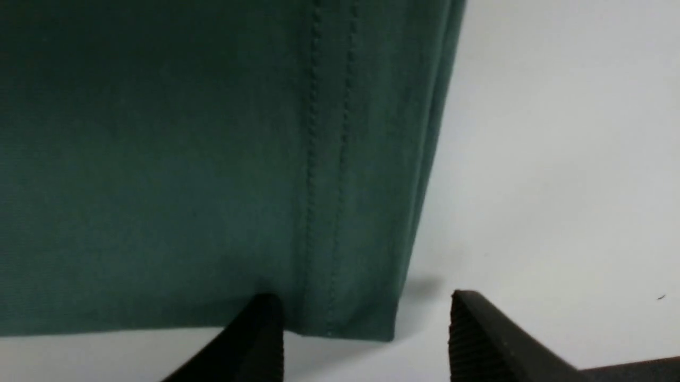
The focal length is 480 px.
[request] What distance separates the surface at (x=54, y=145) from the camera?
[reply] 10 cm
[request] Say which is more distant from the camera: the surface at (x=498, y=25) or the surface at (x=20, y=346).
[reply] The surface at (x=20, y=346)
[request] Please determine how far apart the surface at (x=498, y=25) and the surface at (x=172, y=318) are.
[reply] 10 cm
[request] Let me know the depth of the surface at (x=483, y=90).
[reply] 10 cm
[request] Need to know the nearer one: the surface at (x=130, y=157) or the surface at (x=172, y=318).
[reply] The surface at (x=130, y=157)
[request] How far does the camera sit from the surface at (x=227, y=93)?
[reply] 10 cm
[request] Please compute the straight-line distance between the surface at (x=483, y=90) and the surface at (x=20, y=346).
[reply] 13 cm
